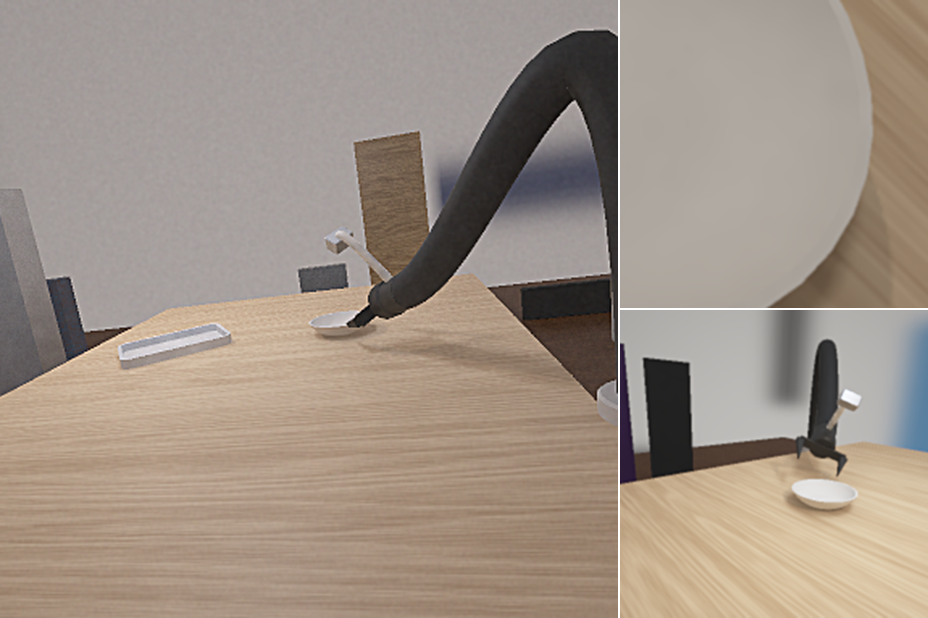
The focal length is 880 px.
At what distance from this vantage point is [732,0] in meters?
0.21

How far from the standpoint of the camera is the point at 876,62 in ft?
0.76

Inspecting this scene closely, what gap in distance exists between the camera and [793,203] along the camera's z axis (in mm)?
184

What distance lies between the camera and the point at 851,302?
0.653 ft
